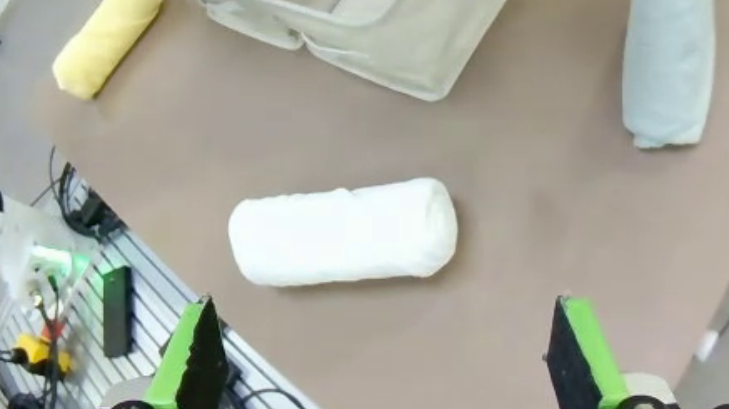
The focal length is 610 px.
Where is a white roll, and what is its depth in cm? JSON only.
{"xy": [384, 231], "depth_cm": 51.0}
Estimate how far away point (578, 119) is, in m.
0.55
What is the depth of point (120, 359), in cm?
88.7
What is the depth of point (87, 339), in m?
0.95
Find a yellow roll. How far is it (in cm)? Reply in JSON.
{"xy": [129, 9], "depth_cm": 90.1}
